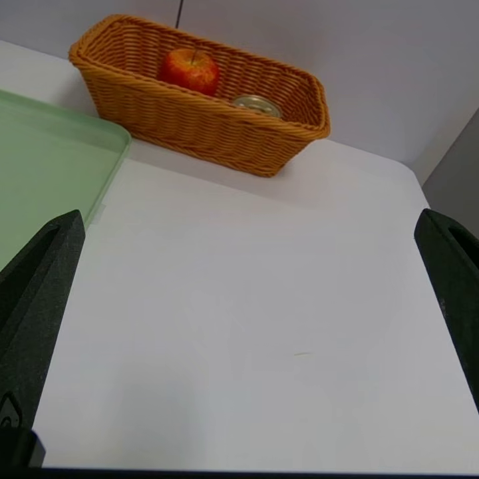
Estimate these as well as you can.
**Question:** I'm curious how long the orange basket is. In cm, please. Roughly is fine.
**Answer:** 28

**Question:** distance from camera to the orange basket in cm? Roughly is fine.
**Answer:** 48

